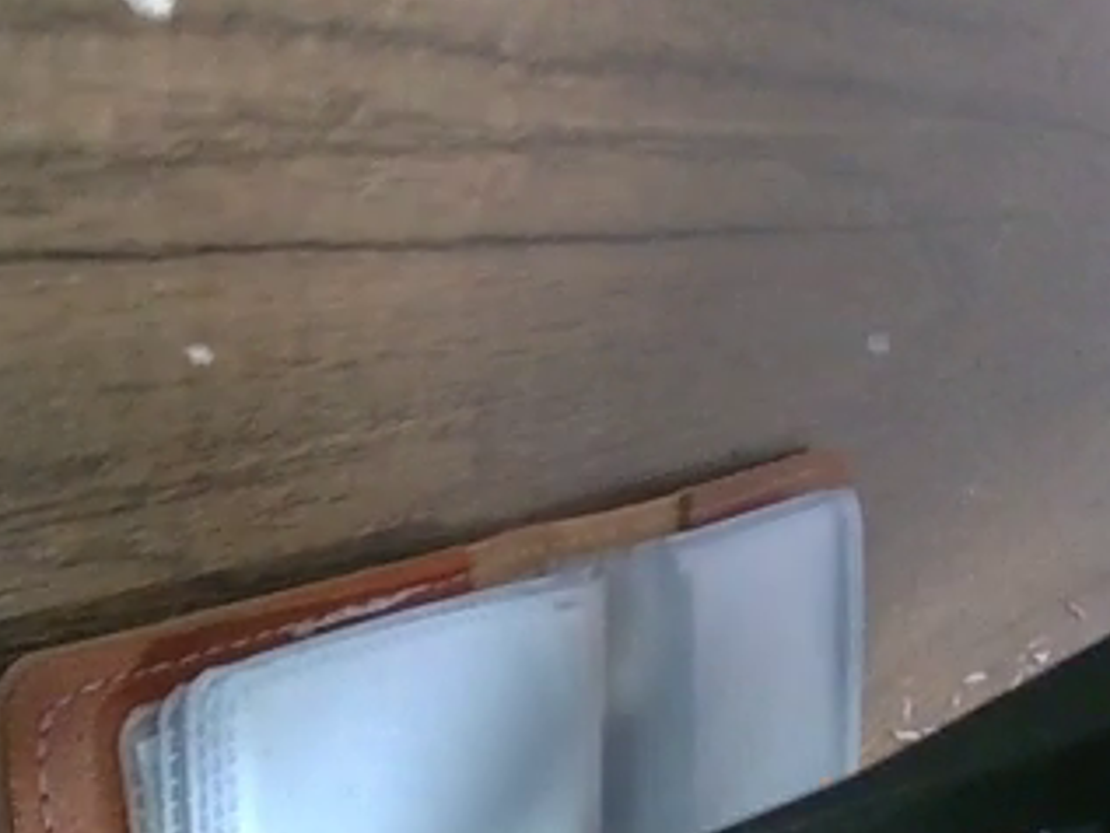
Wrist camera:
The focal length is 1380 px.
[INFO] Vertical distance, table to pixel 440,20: 0.0 centimeters
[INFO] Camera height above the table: 9.8 centimeters
